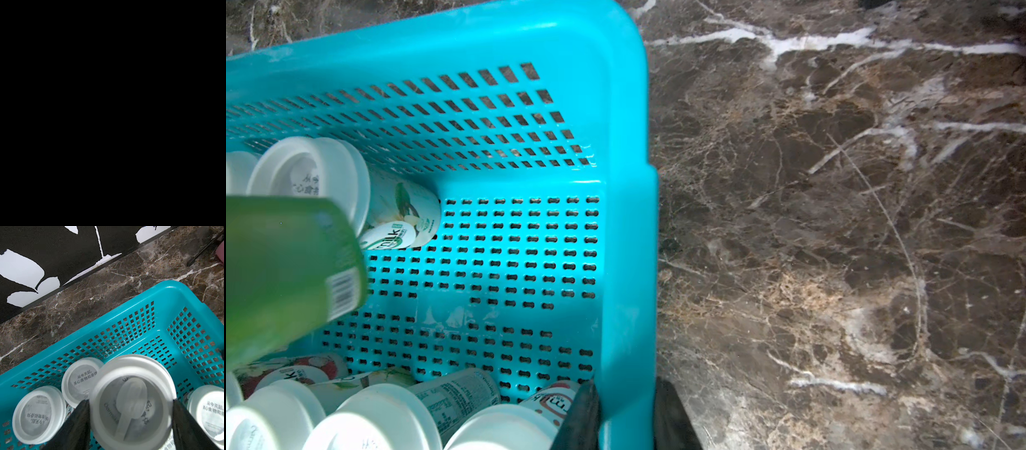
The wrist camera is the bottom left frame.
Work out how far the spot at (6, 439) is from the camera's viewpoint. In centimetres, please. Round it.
21 centimeters.

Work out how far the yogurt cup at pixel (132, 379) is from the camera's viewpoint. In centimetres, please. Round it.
10 centimeters.

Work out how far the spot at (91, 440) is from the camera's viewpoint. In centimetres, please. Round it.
22 centimeters.

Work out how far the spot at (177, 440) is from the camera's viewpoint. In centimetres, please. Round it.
8 centimeters.

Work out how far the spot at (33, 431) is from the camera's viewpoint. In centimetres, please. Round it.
20 centimeters.

